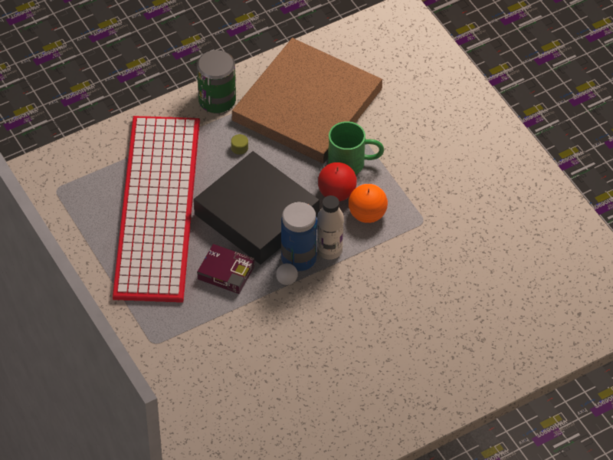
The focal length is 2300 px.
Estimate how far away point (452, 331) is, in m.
4.174
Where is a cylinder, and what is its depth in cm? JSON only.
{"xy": [239, 144], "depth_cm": 440.7}
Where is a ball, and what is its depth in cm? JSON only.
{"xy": [286, 274], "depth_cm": 420.5}
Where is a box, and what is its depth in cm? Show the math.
Pixel: (251, 205)
Edge pixels: (230, 240), (282, 172)
Size in the image = sqrt((282 - 230)**2 + (240 - 172)**2) = 86 px
Actual size ~ 17.0 cm
Depth = focal length * actual size / size in the image = 2300 * 17.0 / 86 = 454.7 cm
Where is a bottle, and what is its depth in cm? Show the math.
Pixel: (330, 228)
Edge pixels: (317, 227), (342, 227)
Size in the image = 342 - 317 = 25 px
Actual size ~ 4.6 cm
Depth = focal length * actual size / size in the image = 2300 * 4.6 / 25 = 423.2 cm
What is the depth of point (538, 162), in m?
4.417
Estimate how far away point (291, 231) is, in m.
4.162
